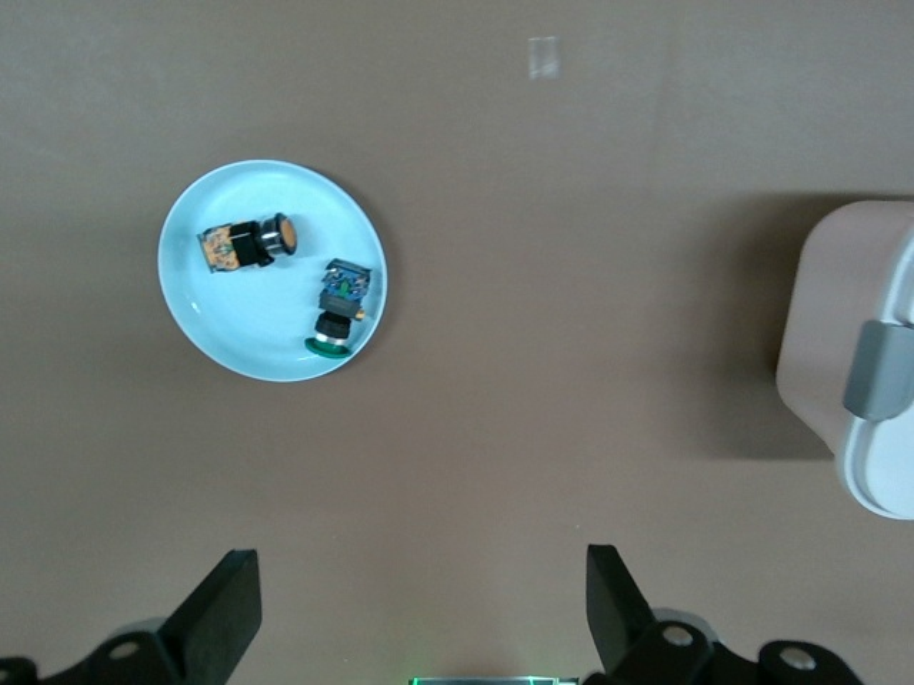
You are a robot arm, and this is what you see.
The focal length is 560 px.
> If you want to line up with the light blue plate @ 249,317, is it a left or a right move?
Left.
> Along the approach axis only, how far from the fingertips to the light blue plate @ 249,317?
0.324 metres.
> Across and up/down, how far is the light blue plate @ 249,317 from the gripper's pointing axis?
Left 0.176 metres, then up 0.061 metres.
